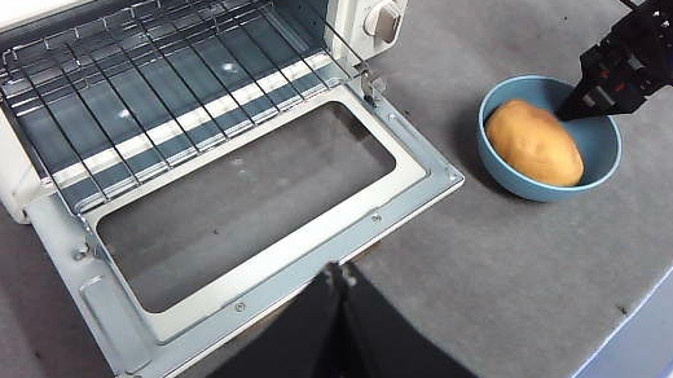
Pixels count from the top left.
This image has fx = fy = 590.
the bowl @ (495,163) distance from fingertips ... 15.5 in
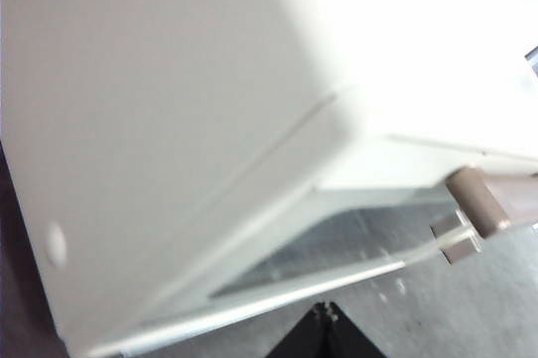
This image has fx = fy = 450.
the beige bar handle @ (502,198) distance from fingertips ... 3.8 in
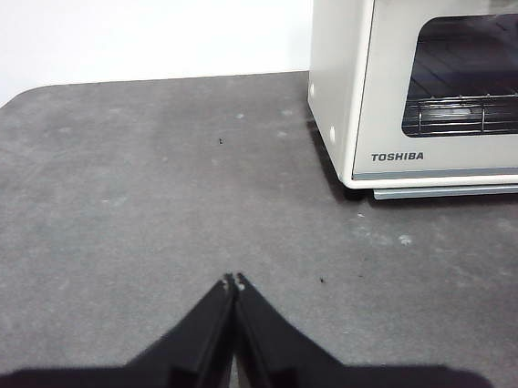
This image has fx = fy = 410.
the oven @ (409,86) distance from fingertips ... 9.8 in
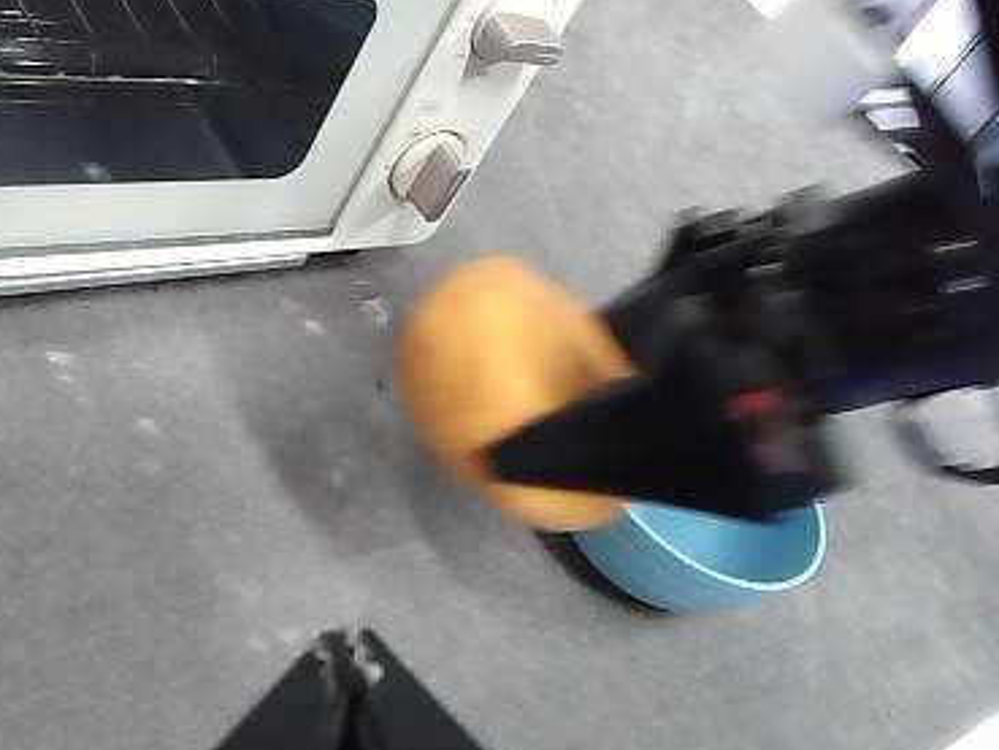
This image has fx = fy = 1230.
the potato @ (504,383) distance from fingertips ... 10.4 in
